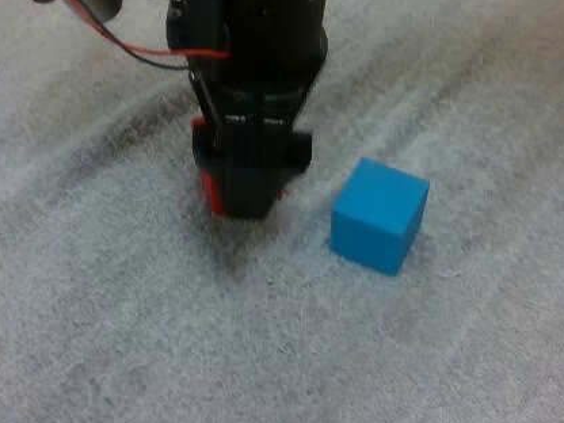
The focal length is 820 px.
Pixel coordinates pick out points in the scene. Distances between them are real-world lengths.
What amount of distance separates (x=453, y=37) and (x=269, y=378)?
28.4 cm

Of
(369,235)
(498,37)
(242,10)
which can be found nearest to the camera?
(242,10)

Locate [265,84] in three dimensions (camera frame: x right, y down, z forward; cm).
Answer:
(-0.7, -5.7, 37.2)

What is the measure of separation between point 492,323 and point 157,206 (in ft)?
0.659

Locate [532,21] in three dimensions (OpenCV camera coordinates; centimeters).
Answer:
(17.7, -13.5, 57.7)

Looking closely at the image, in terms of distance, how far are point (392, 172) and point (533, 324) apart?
11.1cm

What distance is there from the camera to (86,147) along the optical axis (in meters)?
0.511

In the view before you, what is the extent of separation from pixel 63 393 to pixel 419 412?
17.5cm

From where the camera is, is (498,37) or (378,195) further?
(498,37)

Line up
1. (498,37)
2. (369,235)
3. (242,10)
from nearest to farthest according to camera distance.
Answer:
(242,10), (369,235), (498,37)

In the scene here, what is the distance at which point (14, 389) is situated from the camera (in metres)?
0.417

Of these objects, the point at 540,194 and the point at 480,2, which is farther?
the point at 480,2

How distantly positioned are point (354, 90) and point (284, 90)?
0.174 metres

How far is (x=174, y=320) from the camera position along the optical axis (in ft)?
1.440

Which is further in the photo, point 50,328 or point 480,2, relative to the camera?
point 480,2

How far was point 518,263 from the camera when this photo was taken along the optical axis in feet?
1.490

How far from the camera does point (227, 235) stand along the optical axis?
1.551 ft

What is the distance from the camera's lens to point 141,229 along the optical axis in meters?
0.475

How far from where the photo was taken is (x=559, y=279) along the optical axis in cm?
44.7

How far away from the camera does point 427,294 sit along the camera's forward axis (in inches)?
17.48

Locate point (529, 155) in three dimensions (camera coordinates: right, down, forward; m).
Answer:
(0.153, -0.035, 0.503)

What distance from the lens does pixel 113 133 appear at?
0.517m

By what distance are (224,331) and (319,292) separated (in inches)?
2.17
